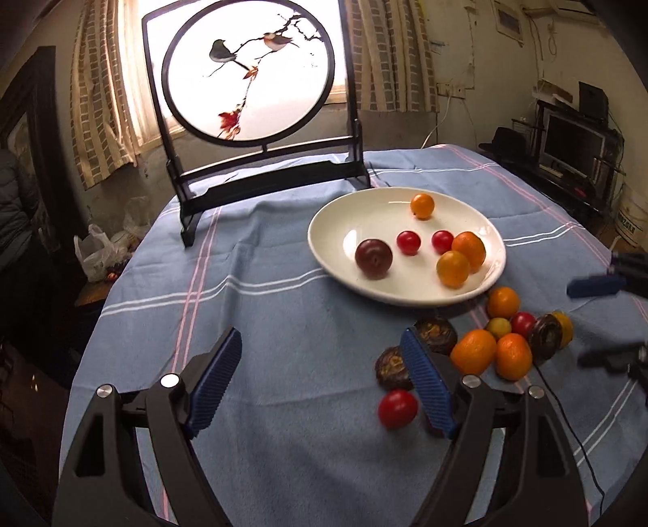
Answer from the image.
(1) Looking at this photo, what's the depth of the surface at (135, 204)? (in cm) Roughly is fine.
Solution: 97 cm
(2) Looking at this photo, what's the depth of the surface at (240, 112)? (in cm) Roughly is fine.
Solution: 35 cm
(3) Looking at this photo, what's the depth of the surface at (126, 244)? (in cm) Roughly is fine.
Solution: 93 cm
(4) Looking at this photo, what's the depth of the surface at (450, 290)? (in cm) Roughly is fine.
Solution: 24 cm
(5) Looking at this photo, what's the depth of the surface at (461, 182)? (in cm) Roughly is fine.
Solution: 48 cm
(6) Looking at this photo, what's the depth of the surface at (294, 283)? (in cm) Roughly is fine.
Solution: 29 cm
